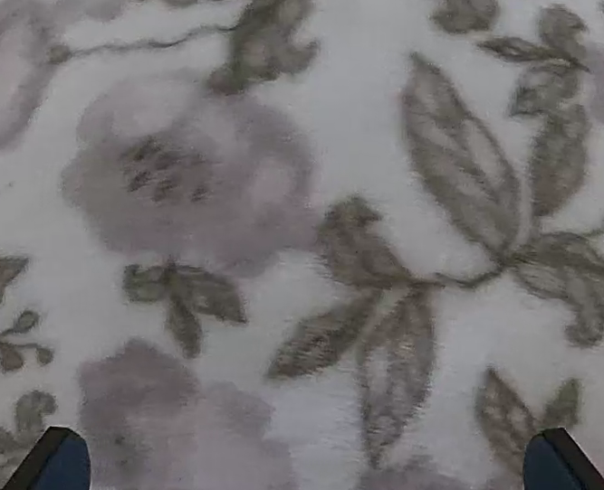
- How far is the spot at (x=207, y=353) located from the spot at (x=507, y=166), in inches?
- 3.8 in
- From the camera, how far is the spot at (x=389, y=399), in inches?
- 5.4 in
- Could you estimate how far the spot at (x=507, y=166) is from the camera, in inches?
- 5.7 in
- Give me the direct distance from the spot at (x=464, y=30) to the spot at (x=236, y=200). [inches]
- 3.3 in
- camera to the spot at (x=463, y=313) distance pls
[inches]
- 5.5 in
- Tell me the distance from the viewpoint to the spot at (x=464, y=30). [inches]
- 6.0 in
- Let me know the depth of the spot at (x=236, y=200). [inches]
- 5.9 in
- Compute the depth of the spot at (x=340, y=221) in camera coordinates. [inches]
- 5.8 in
